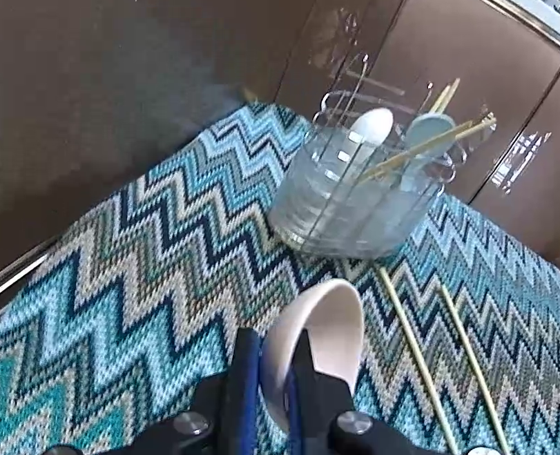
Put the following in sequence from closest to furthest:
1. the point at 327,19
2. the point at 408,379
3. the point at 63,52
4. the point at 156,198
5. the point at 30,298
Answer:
1. the point at 63,52
2. the point at 30,298
3. the point at 408,379
4. the point at 156,198
5. the point at 327,19

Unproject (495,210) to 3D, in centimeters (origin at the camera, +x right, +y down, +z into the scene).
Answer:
(63.7, -4.9, 114.2)

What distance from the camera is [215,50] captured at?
1.311 ft

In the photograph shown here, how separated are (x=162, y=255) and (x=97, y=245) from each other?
53mm

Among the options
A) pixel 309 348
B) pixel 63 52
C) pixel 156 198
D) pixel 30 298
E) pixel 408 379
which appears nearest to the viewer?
pixel 309 348

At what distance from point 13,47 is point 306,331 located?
0.224 m

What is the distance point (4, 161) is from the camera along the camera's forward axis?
24.0cm

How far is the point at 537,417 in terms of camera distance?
335mm

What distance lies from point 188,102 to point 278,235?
167 millimetres

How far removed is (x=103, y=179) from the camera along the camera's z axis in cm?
36.5

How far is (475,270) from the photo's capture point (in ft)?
1.557

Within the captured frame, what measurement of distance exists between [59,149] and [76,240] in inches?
2.81

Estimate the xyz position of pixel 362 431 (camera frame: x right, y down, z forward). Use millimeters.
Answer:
(16, 40, 75)

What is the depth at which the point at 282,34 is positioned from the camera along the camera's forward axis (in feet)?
1.673

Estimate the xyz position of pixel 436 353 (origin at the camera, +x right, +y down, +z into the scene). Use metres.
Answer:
(0.142, 0.115, 0.357)

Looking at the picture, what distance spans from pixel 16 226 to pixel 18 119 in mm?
95

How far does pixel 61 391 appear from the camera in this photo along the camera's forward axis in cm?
22.4

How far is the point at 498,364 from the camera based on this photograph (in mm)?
371

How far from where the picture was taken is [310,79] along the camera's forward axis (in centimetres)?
72.1

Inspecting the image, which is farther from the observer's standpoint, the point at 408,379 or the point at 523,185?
the point at 523,185

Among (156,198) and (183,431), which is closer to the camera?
(183,431)

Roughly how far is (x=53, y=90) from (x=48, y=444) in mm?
226

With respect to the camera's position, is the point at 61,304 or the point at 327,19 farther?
the point at 327,19
